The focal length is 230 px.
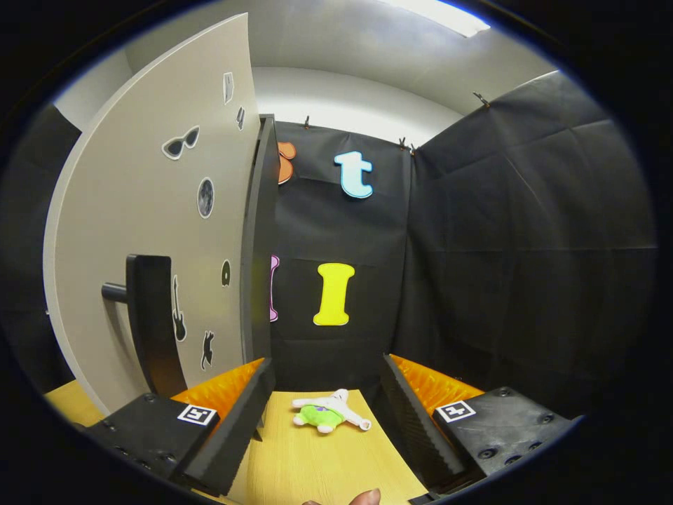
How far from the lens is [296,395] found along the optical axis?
0.613 m

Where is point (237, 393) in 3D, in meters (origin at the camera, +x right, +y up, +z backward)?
(-0.050, -0.083, -0.087)

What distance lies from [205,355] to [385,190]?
3.091ft

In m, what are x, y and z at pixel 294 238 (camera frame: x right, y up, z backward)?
(-0.153, 0.060, -0.816)

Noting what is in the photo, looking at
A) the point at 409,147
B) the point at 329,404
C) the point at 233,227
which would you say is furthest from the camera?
the point at 409,147

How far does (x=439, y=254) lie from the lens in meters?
0.768

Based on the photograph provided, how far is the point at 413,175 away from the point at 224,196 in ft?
3.059

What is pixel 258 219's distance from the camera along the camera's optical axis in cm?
37.8

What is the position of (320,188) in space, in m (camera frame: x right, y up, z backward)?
(-0.062, 0.286, -0.850)

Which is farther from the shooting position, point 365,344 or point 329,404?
point 365,344

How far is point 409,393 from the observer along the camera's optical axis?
0.087 metres

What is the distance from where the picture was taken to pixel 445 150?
0.747m

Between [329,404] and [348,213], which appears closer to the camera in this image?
[329,404]

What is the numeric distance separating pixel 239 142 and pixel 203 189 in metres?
0.138

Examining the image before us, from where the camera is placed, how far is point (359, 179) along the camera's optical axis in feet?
2.951

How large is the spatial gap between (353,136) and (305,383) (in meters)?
1.269

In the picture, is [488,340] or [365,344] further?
[365,344]

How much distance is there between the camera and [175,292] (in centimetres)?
13.7

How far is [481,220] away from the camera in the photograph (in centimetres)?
59.8

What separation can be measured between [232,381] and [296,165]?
2.867 ft

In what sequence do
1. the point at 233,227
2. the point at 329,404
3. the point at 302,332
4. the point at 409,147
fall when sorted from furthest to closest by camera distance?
the point at 409,147 > the point at 302,332 > the point at 329,404 > the point at 233,227

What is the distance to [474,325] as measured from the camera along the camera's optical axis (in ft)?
1.853

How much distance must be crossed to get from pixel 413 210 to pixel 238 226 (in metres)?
0.800
